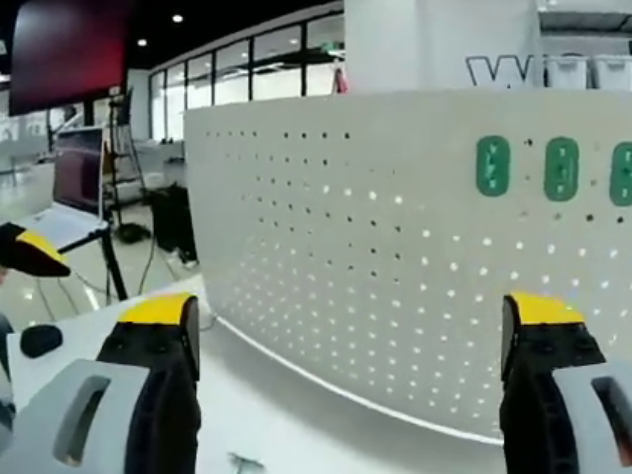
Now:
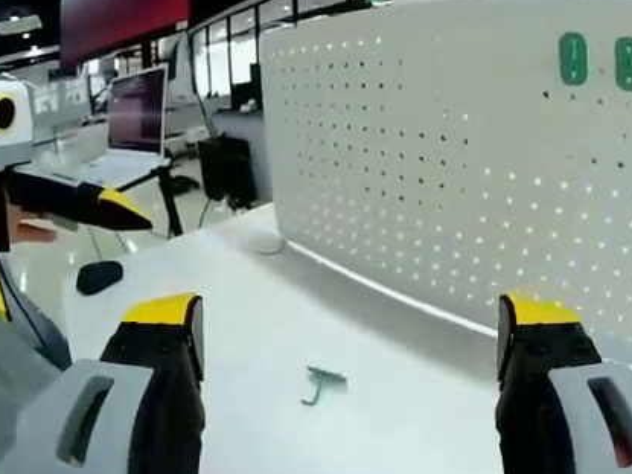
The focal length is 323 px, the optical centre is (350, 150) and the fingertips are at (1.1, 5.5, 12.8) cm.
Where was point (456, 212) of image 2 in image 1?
[391, 301]
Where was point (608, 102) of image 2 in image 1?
[534, 215]
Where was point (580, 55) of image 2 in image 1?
[502, 162]
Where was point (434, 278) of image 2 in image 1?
[371, 364]
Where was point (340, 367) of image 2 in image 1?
[258, 455]
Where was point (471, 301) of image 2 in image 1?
[415, 388]
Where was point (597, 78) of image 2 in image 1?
[522, 187]
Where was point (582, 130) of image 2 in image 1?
[501, 247]
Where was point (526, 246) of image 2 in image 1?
[471, 338]
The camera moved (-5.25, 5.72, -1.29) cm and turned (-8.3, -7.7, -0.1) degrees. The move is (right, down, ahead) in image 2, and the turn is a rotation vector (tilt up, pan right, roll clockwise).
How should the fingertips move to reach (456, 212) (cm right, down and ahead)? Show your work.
Match in image 1: (391, 301)
Lens distortion: too large to triangulate
Depth by eye ≈ 32.4 cm
Right of the camera ≈ 11.1 cm
Down from the camera ≈ 6.6 cm
Offset = (right, down, depth) - fingertips = (11.1, 6.6, 32.4) - (1.1, 5.5, 12.8) = (10.0, 1.1, 19.6) cm
If I closed now, would that point be between the fingertips? no
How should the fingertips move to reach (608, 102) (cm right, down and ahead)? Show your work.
Match in image 1: (534, 215)
Lens distortion: too large to triangulate
Depth by eye ≈ 20.0 cm
Right of the camera ≈ 21.1 cm
Down from the camera ≈ -3.9 cm
Offset = (right, down, depth) - fingertips = (21.1, -3.9, 20.0) - (1.1, 5.5, 12.8) = (20.0, -9.4, 7.2) cm
If I closed now, would that point be between the fingertips? no
